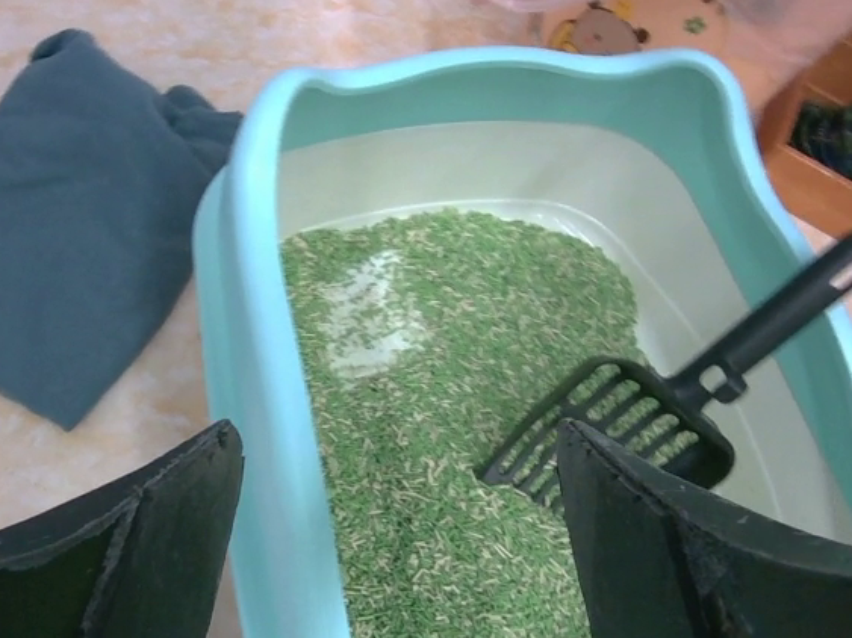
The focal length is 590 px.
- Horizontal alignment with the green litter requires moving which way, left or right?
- right
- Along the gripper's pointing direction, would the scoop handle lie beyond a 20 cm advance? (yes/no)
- no
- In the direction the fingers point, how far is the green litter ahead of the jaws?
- around 20.9 cm
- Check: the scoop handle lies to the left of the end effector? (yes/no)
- no
